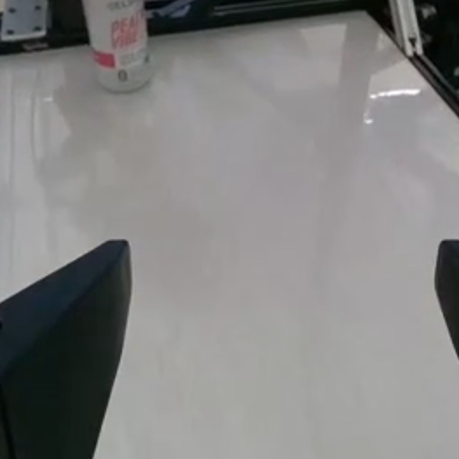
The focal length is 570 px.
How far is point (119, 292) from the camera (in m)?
0.096
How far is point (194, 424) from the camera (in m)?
0.344
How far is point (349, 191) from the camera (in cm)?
50.1
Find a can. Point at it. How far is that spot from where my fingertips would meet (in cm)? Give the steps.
Where the fingertips would meet: at (284, 266), depth ≈ 11.0 cm
Can: at (114, 2), depth ≈ 53.7 cm
Forward = object depth - fingertip depth = 53.7 - 11.0 = 42.7 cm
Right of the fingertips ≈ -12.2 cm
Down from the fingertips ≈ -17.6 cm
Distance = √(forward² + right² + down²) = √(42.7² + (-12.2)² + (-17.6)²) = 47.8 cm
